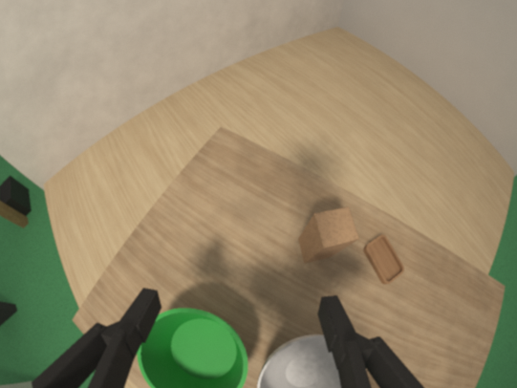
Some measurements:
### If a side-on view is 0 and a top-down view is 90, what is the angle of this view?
65 deg

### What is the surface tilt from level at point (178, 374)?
75 deg

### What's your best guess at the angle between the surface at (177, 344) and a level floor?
1 deg

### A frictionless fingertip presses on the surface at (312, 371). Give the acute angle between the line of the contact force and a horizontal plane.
90 deg

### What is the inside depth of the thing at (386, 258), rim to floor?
0.8 cm

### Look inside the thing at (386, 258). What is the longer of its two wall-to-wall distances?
6.2 cm

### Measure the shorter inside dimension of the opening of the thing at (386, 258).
3.5 cm

